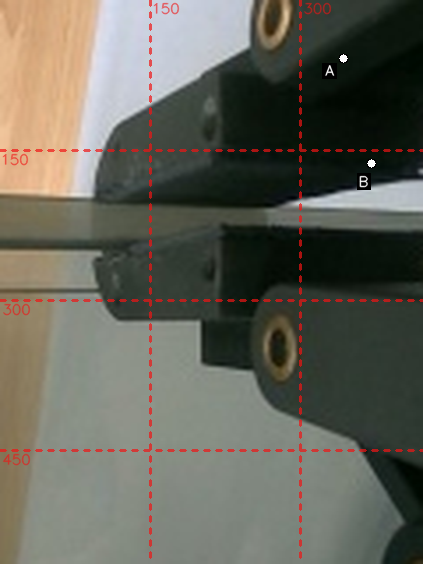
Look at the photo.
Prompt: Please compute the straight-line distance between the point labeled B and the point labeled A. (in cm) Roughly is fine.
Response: 2 cm

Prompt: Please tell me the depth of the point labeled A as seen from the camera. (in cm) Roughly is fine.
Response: 6 cm

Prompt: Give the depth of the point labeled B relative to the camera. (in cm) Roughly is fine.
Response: 8 cm

